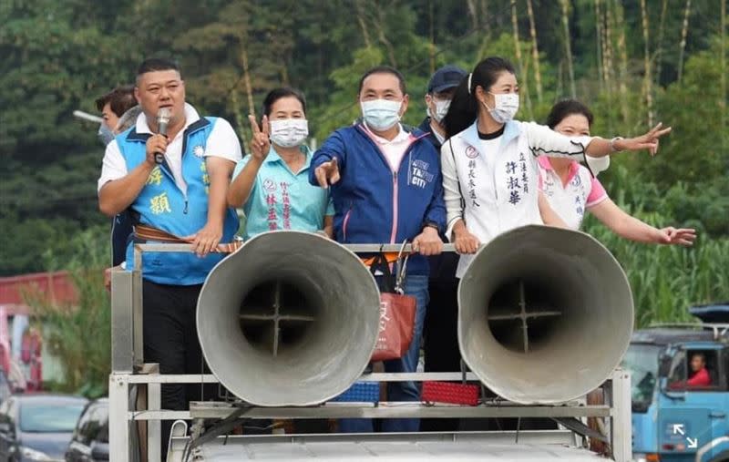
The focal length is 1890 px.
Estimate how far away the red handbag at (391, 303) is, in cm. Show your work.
Opposite edges: (400, 256), (394, 360)
True span: about 38.0 cm
Apparent span = sqrt((400 - 394)^2 + (360 - 256)^2) = 104 px
Distance from the camera = focal length * true span / apparent span = 1890 * 38.0 / 104 = 690.6 cm
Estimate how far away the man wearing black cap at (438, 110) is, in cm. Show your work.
Opposite edges: (460, 67), (434, 145)
True span: about 37.2 cm
Apparent span = sqrt((460 - 434)^2 + (145 - 67)^2) = 82 px
Distance from the camera = focal length * true span / apparent span = 1890 * 37.2 / 82 = 857.4 cm
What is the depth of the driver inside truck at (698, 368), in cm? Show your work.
Opposite edges: (699, 352), (699, 387)
True span: about 38.8 cm
Apparent span = 387 - 352 = 35 px
Distance from the camera = focal length * true span / apparent span = 1890 * 38.8 / 35 = 2095.2 cm
